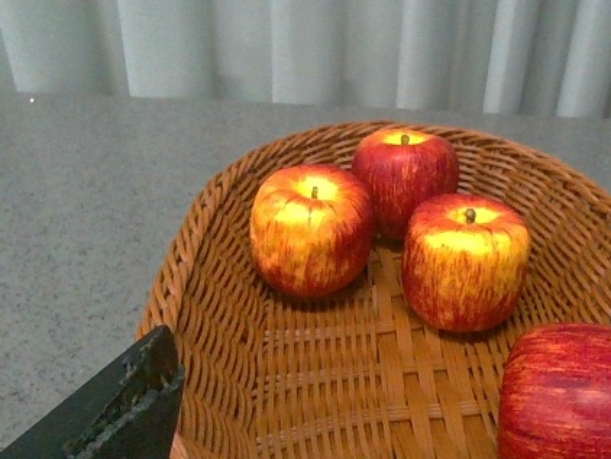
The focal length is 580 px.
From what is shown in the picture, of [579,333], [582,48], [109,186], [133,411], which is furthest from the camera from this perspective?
[582,48]

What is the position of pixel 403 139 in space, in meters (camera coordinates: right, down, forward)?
(0.060, -0.055, 0.350)

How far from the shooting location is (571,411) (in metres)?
0.176

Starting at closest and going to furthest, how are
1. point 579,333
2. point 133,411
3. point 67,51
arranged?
1. point 133,411
2. point 579,333
3. point 67,51

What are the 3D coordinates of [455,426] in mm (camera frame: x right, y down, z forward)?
(67, 87, 254)

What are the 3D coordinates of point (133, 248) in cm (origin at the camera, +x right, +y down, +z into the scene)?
(-11.5, 1.2, 40.2)

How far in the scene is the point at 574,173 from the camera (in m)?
0.349

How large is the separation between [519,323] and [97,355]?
0.227 m

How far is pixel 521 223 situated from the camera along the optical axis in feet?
0.954

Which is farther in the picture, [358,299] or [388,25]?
[388,25]

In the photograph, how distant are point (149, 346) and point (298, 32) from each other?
56.8 centimetres

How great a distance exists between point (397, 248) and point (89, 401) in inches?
11.84

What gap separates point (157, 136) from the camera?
0.569 m

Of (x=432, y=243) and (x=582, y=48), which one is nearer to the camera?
(x=432, y=243)

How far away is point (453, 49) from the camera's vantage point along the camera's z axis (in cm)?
62.9

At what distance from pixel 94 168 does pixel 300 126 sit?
0.659ft

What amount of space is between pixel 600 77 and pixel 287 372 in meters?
0.517

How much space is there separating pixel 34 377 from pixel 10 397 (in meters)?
0.014

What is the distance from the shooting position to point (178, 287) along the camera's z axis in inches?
10.18

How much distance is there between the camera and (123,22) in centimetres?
63.3

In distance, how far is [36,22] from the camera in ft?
2.092

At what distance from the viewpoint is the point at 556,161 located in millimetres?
362

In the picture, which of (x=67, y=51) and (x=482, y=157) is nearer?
(x=482, y=157)
